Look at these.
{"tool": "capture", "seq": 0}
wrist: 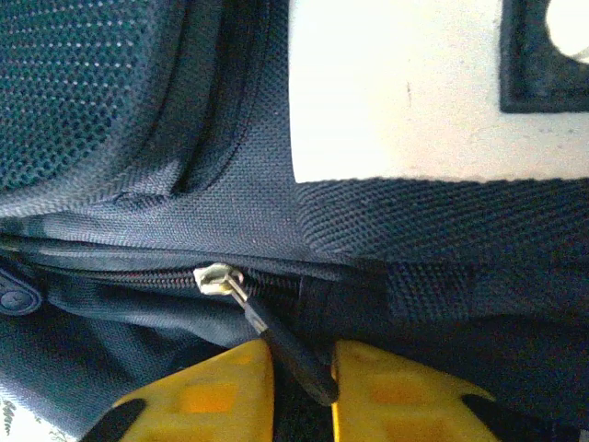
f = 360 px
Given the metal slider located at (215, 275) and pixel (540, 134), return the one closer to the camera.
pixel (540, 134)
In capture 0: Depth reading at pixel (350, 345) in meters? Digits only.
0.083
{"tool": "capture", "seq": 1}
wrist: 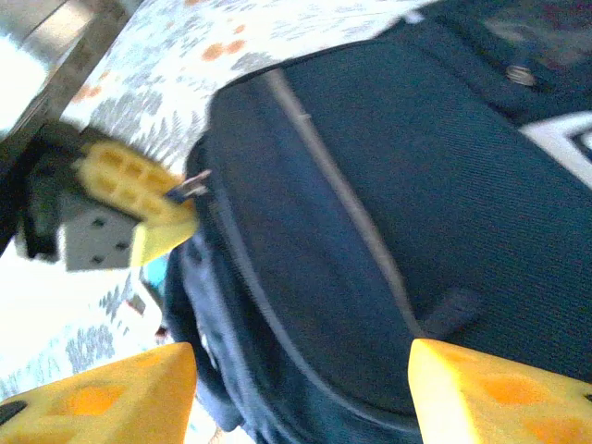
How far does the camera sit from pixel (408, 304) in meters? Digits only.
0.149
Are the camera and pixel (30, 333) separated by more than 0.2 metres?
yep
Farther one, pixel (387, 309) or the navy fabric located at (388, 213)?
navy fabric located at (388, 213)
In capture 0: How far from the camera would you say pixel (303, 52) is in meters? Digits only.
0.066
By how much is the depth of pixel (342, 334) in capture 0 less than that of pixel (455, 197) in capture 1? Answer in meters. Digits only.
0.092
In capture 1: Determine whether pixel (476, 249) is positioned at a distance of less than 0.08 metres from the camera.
nope
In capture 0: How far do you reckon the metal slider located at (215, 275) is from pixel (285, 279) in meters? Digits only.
0.019
